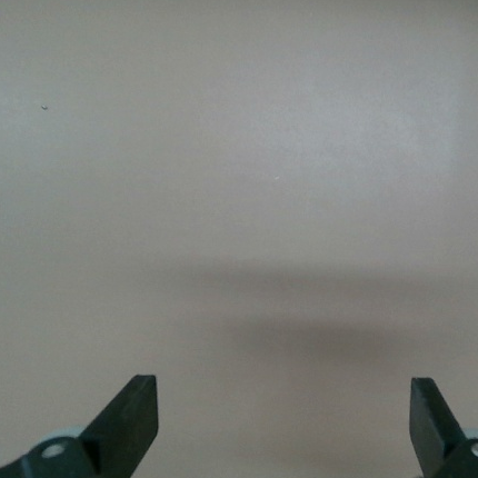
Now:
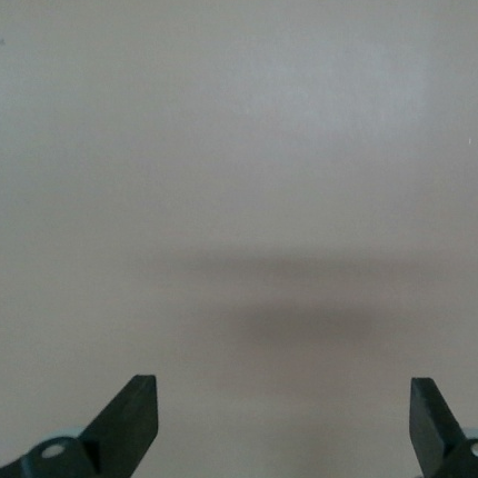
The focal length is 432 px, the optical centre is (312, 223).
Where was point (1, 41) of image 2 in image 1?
[45, 108]
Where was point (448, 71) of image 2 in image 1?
[475, 144]
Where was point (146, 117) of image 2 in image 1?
[177, 181]
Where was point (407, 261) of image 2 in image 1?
[431, 331]
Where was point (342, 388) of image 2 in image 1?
[363, 458]
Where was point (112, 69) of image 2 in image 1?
[147, 135]
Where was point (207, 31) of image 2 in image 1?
[240, 102]
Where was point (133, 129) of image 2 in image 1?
[165, 193]
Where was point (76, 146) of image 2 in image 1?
[108, 207]
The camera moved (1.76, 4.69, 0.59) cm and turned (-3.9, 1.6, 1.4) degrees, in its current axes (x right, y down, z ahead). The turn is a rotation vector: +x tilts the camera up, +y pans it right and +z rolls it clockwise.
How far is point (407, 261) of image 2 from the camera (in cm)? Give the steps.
Match in image 1: (431, 331)
Lens distortion: small
With the camera's turn undone = (431, 331) rotated by (3.9, -1.6, -1.4) degrees = (419, 297)
Disparity in y = 297 - 261 = 36 px
Pixels from centre = 297 - 223 = 74 px
Depth = (focal length × move down - pixels from centre × move ahead) / disparity = (432 × 4.69 - 74 × 0.59) / 36 = (2026.08 - 43.66) / 36 = 1982.42 / 36 = 55.1 cm
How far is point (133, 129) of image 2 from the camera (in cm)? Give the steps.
Match in image 1: (165, 193)
Lens distortion: small
With the camera's turn undone = (165, 193) rotated by (3.9, -1.6, -1.4) degrees = (149, 167)
Disparity in y = 167 - 129 = 38 px
Pixels from centre = 167 - 223 = -56 px
Depth = (focal length × move down - pixels from centre × move ahead) / disparity = (432 × 4.69 - (-56) × 0.59) / 38 = (2026.08 - (-33.04)) / 38 = 2059.12 / 38 = 54.2 cm
